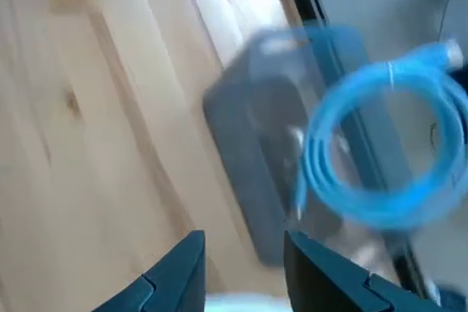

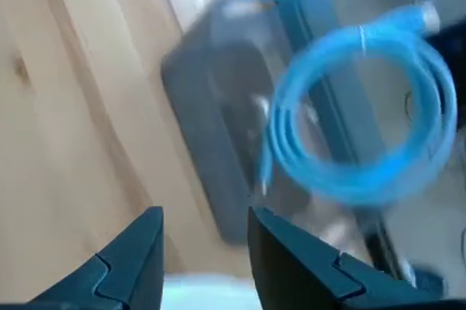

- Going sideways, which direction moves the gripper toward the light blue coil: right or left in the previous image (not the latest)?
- right
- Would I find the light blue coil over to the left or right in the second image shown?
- right
